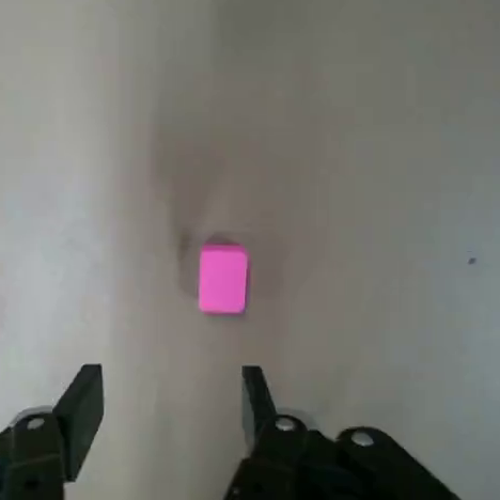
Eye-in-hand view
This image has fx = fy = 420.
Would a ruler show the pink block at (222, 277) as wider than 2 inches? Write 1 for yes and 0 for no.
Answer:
0
